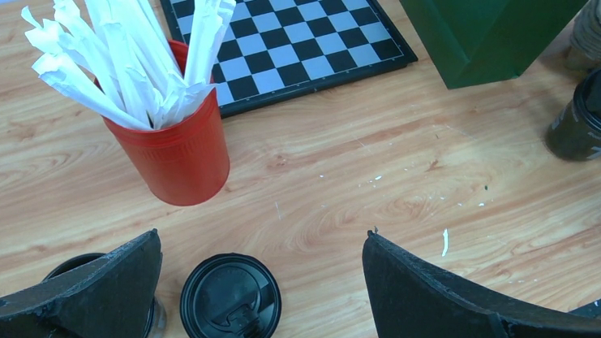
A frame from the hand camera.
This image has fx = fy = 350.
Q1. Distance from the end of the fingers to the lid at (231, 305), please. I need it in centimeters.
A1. around 19.3 cm

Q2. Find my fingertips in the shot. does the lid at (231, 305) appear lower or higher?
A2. lower

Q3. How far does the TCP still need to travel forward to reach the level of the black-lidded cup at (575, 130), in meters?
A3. around 0.233 m

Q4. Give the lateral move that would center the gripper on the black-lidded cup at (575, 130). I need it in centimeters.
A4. right by 35.9 cm

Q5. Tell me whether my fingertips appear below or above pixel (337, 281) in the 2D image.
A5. above

